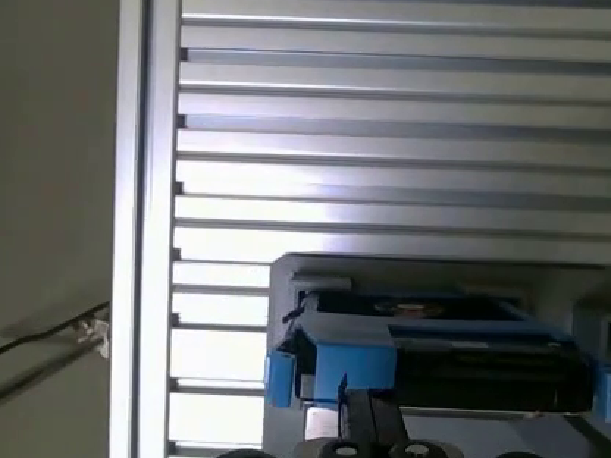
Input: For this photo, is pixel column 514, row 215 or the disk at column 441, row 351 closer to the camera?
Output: That's the disk at column 441, row 351.
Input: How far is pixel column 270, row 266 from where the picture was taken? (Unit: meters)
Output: Approximately 0.340 meters.
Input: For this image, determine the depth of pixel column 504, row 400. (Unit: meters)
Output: It's 0.190 meters away.
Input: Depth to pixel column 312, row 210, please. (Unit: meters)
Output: Roughly 0.345 meters.
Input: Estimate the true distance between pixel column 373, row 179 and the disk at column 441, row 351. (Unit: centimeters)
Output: Looks like 16.5 centimeters.
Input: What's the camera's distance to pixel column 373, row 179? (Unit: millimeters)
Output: 343 millimeters, roughly.
